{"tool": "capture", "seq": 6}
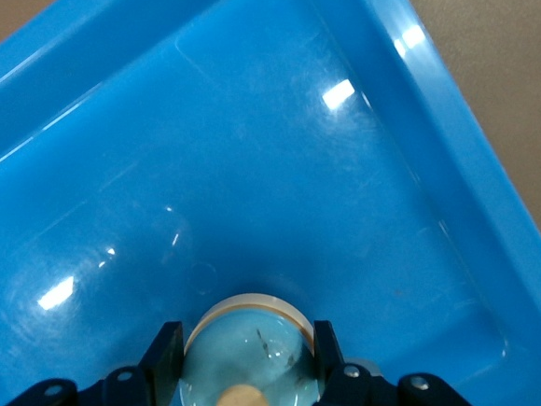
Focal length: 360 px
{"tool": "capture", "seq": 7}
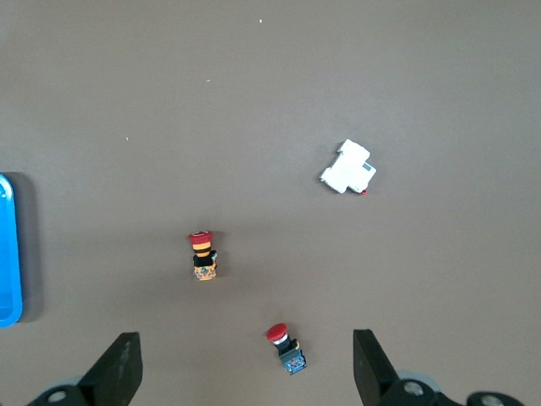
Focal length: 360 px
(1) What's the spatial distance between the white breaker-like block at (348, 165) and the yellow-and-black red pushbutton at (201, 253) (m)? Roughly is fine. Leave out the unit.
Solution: 0.27
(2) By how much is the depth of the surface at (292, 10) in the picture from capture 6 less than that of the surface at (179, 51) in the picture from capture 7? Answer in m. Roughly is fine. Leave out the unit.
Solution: 0.43
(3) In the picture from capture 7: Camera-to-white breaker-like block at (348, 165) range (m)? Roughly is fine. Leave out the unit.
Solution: 0.56
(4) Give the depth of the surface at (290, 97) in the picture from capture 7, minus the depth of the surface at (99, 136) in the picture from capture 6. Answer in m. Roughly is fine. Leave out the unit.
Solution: 0.41
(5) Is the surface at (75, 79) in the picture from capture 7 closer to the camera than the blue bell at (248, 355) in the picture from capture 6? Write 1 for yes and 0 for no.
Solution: 0
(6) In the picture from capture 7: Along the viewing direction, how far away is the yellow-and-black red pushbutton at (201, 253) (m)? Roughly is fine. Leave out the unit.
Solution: 0.59
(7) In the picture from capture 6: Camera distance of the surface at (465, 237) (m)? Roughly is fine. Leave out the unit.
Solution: 0.16
